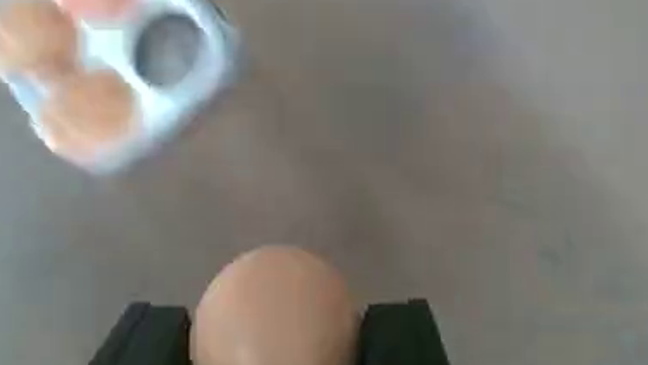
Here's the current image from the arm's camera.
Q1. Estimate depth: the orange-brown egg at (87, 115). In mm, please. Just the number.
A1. 320

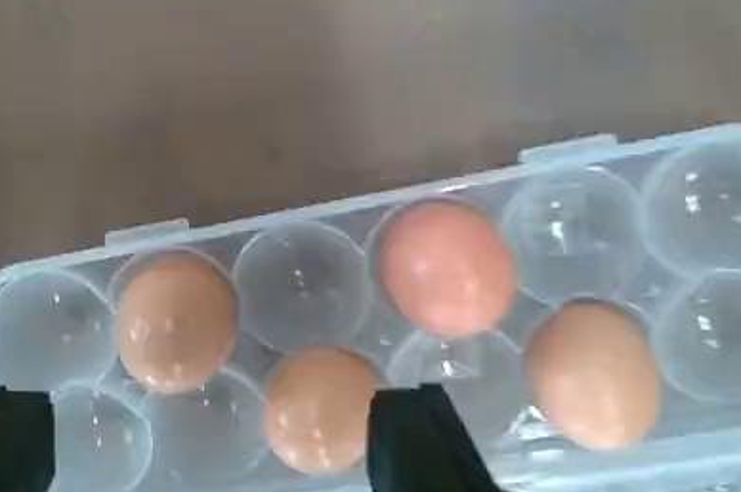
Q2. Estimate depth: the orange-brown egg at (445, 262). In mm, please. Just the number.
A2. 237

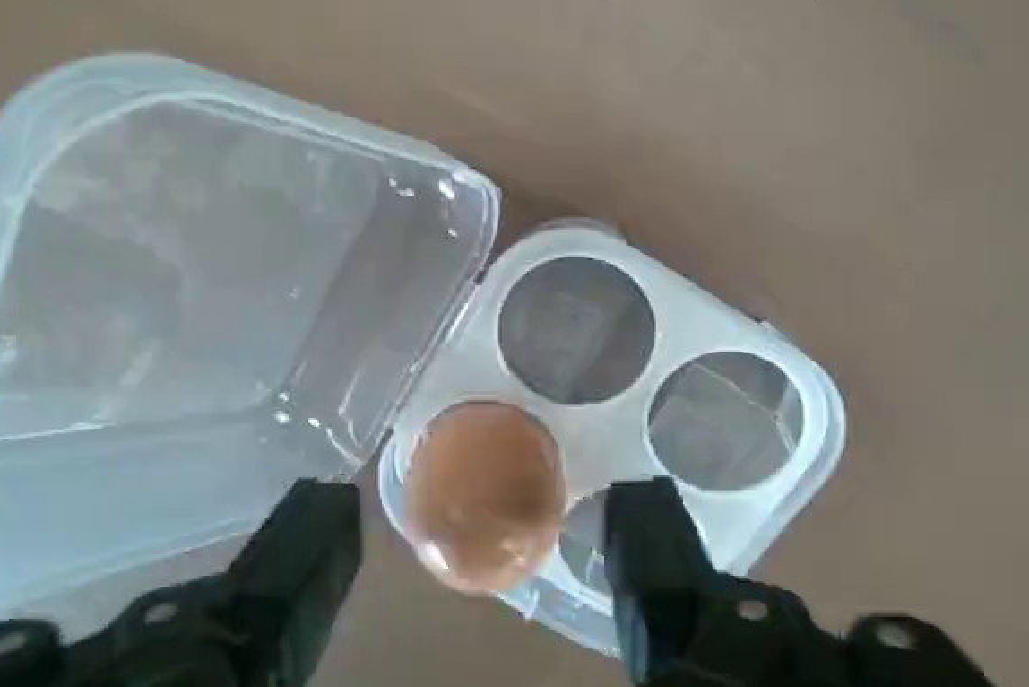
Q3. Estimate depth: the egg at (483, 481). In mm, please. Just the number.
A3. 169

